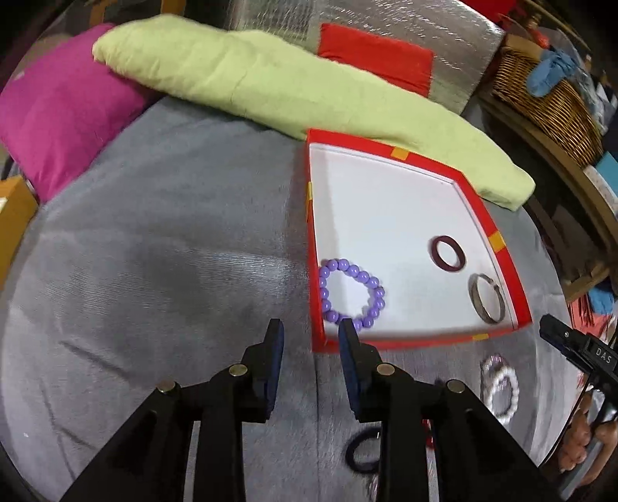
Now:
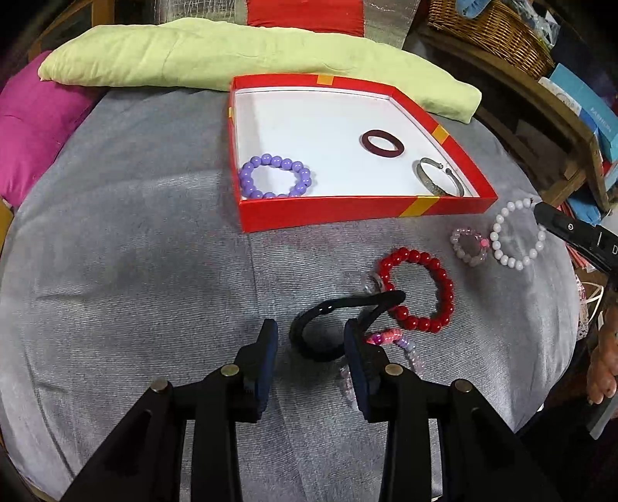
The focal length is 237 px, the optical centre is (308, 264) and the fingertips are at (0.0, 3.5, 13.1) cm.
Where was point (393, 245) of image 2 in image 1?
[437, 374]
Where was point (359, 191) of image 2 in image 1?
[422, 315]
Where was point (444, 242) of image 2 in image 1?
[477, 369]
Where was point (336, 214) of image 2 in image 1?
[401, 347]
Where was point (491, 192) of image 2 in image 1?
[527, 314]
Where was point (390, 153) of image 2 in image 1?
[452, 267]
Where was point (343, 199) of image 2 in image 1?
[410, 337]
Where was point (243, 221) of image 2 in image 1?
[314, 342]
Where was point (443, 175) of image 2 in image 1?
[491, 293]
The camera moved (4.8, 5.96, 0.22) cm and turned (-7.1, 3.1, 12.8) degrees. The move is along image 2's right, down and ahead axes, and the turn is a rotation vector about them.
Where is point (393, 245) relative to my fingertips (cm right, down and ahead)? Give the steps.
Match in image 1: (437, 374)
Lens distortion: too large to triangulate
Estimated depth ≈ 16.7 cm
Right of the camera ≈ 6.3 cm
Down from the camera ≈ -1.4 cm
Offset = (right, down, depth) - fingertips = (6.3, -1.4, 16.7) - (0.0, 3.5, 13.1) = (6.3, -4.9, 3.6) cm
If I closed now, would that point be between the fingertips? no
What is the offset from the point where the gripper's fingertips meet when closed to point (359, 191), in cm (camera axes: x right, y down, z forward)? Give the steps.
Match in image 1: (422, 315)
Lens distortion: too large to triangulate
Estimated depth ≈ 18.4 cm
Right of the camera ≈ 4.2 cm
Down from the camera ≈ -6.0 cm
Offset = (right, down, depth) - fingertips = (4.2, -6.0, 18.4) - (0.0, 3.5, 13.1) = (4.2, -9.5, 5.3) cm
If I closed now, would that point be between the fingertips? no
